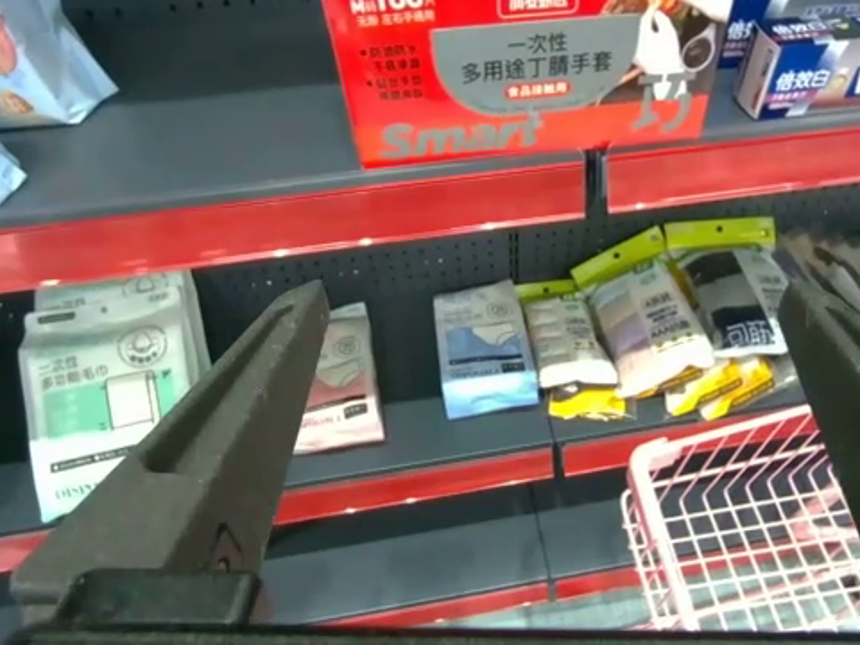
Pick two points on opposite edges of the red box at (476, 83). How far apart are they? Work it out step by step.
True size: about 22.5 cm
Endpoints: (343, 83), (712, 83)
Size in the image = 712 - 343 = 369 px
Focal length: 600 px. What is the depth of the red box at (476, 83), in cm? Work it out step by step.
Depth = focal length * true size / size in the image = 600 * 22.5 / 369 = 36.6 cm
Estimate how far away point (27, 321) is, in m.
0.69
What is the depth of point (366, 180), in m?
0.38
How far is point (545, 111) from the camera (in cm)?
36.9
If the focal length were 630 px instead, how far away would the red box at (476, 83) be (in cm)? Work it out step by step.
Depth = focal length * true size / size in the image = 630 * 22.5 / 369 = 38.4 cm
